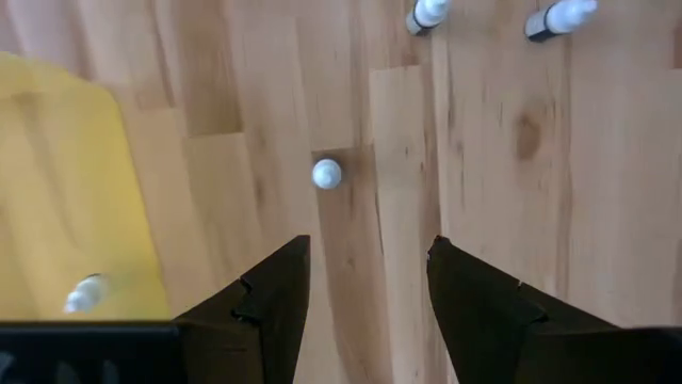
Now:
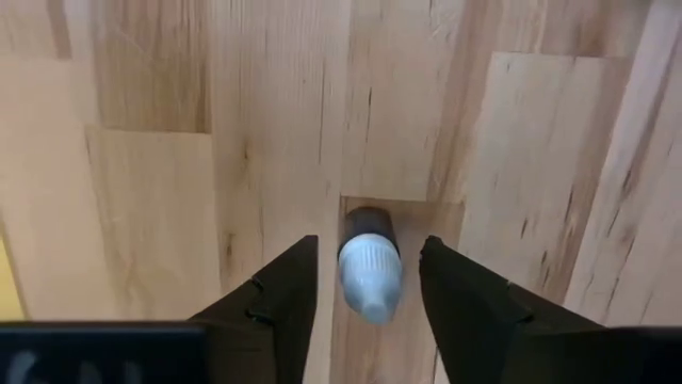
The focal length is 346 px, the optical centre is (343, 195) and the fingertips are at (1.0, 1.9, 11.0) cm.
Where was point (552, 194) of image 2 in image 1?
[415, 131]
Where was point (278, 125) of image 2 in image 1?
[275, 119]
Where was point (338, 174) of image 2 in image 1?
[308, 140]
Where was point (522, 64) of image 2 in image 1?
[383, 75]
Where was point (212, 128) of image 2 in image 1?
[244, 127]
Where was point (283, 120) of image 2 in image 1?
[277, 116]
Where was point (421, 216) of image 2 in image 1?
[353, 156]
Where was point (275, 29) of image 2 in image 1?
[266, 69]
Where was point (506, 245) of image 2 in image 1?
[400, 164]
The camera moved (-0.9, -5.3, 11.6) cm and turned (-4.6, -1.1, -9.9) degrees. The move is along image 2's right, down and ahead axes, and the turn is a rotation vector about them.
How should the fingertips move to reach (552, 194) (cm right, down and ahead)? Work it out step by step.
In image 1: (415, 131)
Lens distortion: small
Without the rotation = (415, 131) rotated by (4.6, 1.1, 9.9) degrees = (436, 116)
Disparity in x = 436 − 552 = -116 px
Pixels from centre = 436 − 343 = 93 px
Depth = (focal length × move right − pixels from centre × move ahead) / disparity = (346 × (-0.9) − 93 × 11.6) / (-116) = (-311.4 − 1078.8) / (-116) = -1390.2 / (-116) = 12.0 cm
Right of the camera = (x − centre x) × depth / focal length = (552 − 343) × 12.0 / 346 = 7.2 cm
Down from the camera = (y − centre y) × depth / focal length = (194 − 195) × 12.0 / 346 = 0.0 cm
From the fingertips = (right, down, depth) − fingertips = (7.2, 0.0, 12.0) − (1.0, 1.9, 11.0) = (6.2, -1.9, 1.0) cm
Is that point where the fingertips would close? no
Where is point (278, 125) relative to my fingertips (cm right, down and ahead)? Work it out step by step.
In image 1: (275, 119)
Lens distortion: small
Without the rotation = (275, 119) rotated by (4.6, 1.1, 9.9) degrees = (297, 79)
Disparity in y = 79 − 125 = -46 px
Pixels from centre = 79 − 195 = -116 px
Depth = (focal length × move down − pixels from centre × move ahead) / disparity = (346 × (-5.3) − (-116) × 11.6) / (-46) = (-1833.8 − (-1345.6)) / (-46) = -488.2 / (-46) = 10.6 cm
Right of the camera = (x − centre x) × depth / focal length = (278 − 343) × 10.6 / 346 = -2.0 cm
Down from the camera = (y − centre y) × depth / focal length = (125 − 195) × 10.6 / 346 = -2.1 cm
From the fingertips = (right, down, depth) − fingertips = (-2.0, -2.1, 10.6) − (1.0, 1.9, 11.0) = (-3.0, -4.0, -0.4) cm
Is that point where the fingertips would close? no
